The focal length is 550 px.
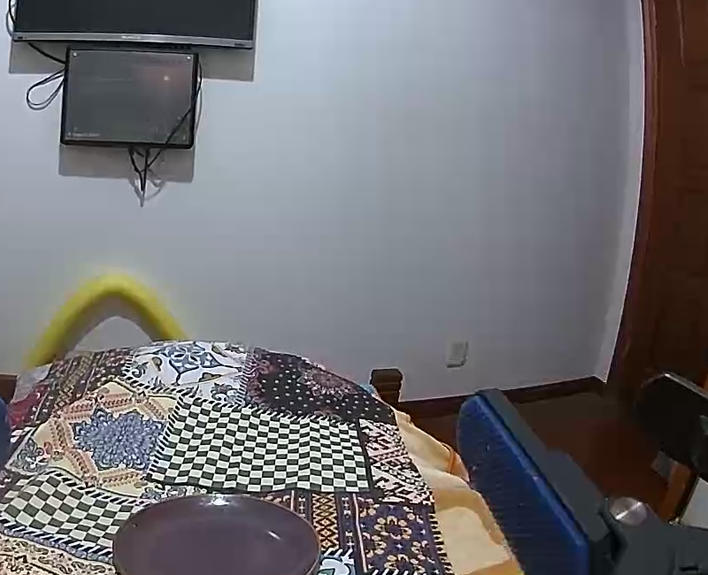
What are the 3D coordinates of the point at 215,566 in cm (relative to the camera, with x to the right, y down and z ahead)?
(-11.7, 26.7, 45.6)

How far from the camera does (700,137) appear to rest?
1805mm

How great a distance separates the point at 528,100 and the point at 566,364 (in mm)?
1173

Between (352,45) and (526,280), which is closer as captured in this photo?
(352,45)

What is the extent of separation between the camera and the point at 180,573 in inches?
17.11

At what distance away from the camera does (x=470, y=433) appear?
0.120 meters

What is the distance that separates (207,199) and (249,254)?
0.721 feet

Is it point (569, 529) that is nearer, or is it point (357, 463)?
point (569, 529)

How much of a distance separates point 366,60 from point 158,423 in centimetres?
138.0

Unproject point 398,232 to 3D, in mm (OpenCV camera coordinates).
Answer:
(156, -187, 1865)

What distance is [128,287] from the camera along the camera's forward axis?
61.39 inches

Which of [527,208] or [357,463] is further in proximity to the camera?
[527,208]

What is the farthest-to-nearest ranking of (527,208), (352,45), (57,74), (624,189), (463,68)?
(624,189) > (527,208) > (463,68) > (352,45) > (57,74)

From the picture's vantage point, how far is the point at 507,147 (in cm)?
194.5

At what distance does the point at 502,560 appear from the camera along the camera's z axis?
1.715 ft

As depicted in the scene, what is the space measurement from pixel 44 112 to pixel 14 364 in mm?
822

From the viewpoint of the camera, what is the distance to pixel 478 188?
193.8cm

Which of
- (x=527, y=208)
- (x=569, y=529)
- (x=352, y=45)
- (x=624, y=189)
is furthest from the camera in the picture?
(x=624, y=189)

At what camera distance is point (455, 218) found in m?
1.932

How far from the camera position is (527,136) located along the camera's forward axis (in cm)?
196.8

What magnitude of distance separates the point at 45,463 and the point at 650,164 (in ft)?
7.769

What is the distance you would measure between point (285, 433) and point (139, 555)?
0.338 meters

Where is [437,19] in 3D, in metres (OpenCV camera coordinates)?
(0.328, -0.916, 1.727)
